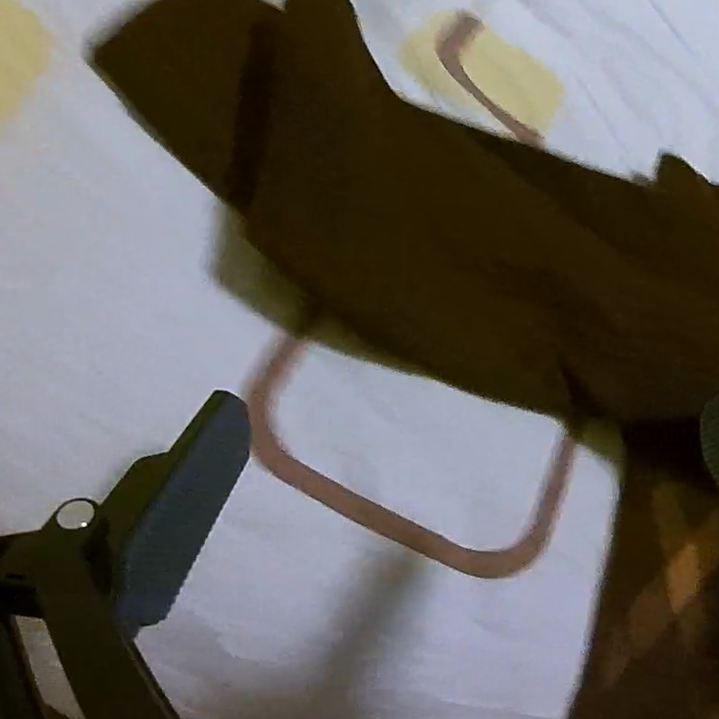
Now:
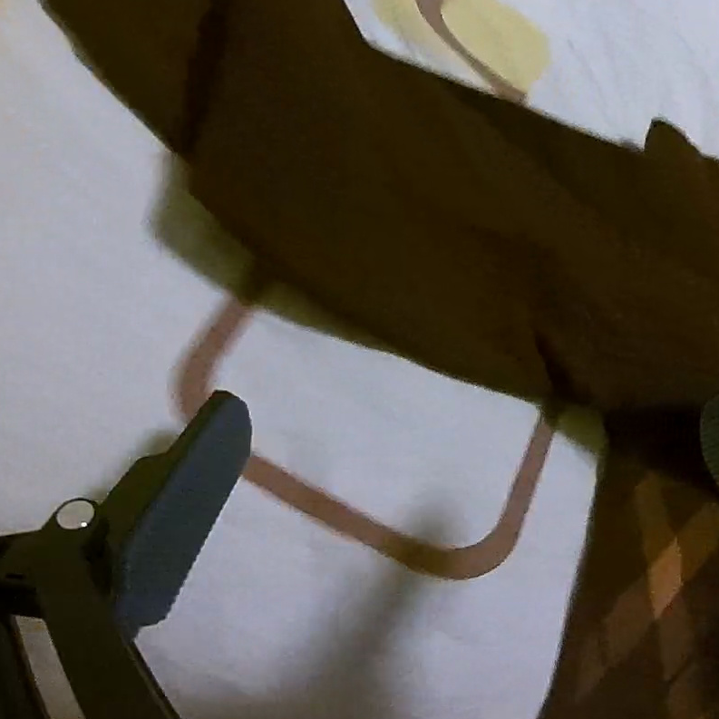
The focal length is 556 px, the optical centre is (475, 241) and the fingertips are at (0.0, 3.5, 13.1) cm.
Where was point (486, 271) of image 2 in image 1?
[512, 302]
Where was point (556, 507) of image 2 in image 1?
[579, 514]
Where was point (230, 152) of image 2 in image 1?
[279, 203]
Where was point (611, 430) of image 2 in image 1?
[629, 440]
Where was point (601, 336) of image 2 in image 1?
[617, 356]
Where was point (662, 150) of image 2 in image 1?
[671, 181]
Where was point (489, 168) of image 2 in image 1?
[512, 209]
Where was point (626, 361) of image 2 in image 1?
[640, 376]
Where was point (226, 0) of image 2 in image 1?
[264, 58]
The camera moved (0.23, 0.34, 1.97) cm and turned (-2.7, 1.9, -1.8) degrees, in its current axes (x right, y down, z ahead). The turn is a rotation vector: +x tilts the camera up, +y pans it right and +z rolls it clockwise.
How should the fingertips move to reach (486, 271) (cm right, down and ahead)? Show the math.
Same point in image 1: (512, 302)
Lens distortion: small
Without the rotation = (512, 302) rotated by (2.7, -1.9, 1.8) degrees = (492, 276)
Parallax in x = 492 - 486 = 6 px, too small to triangulate
Depth by eye ≈ 17.5 cm
Right of the camera = (x - centre x) · depth / focal length = (486 - 475) · 17.5 / 556 = 0.3 cm
Down from the camera = (y - centre y) · depth / focal length = (271 - 241) · 17.5 / 556 = 0.9 cm
From the fingertips = (right, down, depth) - fingertips = (0.3, 0.9, 17.5) - (0.0, 3.5, 13.1) = (0.3, -2.6, 4.4) cm
Between the fingers? no
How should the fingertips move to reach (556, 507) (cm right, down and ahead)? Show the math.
Same point in image 1: (579, 514)
Lens distortion: too large to triangulate
Depth by eye ≈ 15.8 cm
Right of the camera ≈ 2.5 cm
Down from the camera ≈ 8.3 cm
From the fingertips = (right, down, depth) - fingertips = (2.5, 8.3, 15.8) - (0.0, 3.5, 13.1) = (2.5, 4.8, 2.7) cm
Between the fingers? no
